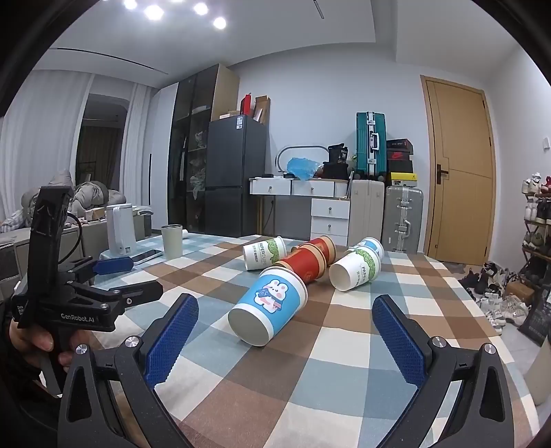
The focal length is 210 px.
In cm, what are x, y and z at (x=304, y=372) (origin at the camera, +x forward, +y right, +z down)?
(17.3, 1.9, 12.9)

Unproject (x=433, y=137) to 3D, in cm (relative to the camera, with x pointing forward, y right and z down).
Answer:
(179.1, 172.4, -116.4)

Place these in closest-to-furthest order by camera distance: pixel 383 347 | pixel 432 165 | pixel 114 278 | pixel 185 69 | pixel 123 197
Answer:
pixel 383 347, pixel 114 278, pixel 123 197, pixel 432 165, pixel 185 69

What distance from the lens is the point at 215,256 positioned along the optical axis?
1.766 ft

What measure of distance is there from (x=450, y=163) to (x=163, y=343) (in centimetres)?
275.4

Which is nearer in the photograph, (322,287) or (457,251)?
(322,287)

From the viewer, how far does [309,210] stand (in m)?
2.341

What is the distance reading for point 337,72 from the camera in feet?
6.499

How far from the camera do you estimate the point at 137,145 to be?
248.1 centimetres

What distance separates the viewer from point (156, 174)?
261.8cm

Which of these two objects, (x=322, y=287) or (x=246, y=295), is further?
(x=322, y=287)

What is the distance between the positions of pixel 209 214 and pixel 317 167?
1299 mm

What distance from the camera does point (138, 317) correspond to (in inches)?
9.13

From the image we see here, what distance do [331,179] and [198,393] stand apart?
1.899 m

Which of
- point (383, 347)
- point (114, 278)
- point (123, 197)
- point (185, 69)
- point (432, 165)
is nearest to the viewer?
point (383, 347)

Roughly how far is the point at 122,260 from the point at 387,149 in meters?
2.125

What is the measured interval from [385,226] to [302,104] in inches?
69.02

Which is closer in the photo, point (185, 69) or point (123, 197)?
point (123, 197)

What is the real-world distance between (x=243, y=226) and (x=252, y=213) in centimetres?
21.1

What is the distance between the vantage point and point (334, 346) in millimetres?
210

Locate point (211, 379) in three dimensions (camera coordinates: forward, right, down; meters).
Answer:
(0.155, -0.068, 0.131)

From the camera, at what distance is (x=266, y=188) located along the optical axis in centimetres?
202.3

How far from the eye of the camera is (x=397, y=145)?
66.85 inches
